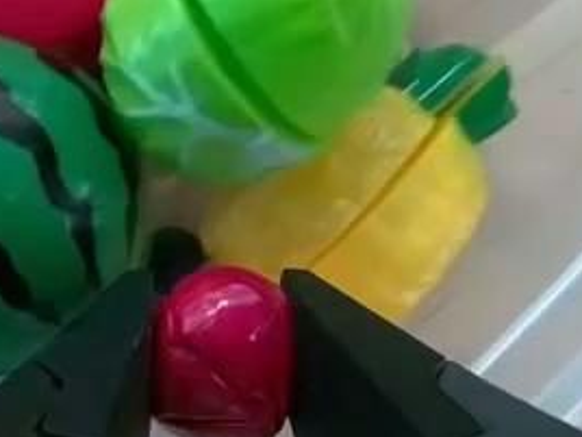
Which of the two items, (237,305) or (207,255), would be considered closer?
(237,305)

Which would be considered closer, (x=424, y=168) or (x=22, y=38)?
(x=22, y=38)

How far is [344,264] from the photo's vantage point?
13.3 cm

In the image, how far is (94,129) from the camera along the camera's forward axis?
0.103m

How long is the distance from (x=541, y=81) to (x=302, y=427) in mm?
138

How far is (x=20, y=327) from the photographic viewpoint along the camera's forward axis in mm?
100

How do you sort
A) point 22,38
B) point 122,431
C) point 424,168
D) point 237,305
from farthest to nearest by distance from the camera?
point 424,168, point 22,38, point 237,305, point 122,431

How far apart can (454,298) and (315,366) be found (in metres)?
0.112

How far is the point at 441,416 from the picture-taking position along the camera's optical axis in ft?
0.221

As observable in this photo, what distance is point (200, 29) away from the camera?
0.314 feet

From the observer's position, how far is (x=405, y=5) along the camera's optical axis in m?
0.110

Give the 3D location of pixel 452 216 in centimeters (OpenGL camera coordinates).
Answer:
(3.0, 0.1, -14.2)

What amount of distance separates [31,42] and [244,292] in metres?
0.063

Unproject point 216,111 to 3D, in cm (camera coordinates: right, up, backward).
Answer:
(-1.1, 1.5, -10.0)

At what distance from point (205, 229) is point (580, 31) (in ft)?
0.411

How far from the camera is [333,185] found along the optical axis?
13.3 centimetres

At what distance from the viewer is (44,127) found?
97 mm

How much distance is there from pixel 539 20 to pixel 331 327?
0.466 feet

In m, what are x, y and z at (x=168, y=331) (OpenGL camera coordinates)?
(-0.016, -0.015, -0.091)

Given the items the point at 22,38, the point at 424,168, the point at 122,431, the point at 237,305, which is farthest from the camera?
the point at 424,168

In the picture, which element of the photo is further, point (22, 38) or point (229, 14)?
point (22, 38)

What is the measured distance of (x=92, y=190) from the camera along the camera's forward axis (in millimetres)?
101
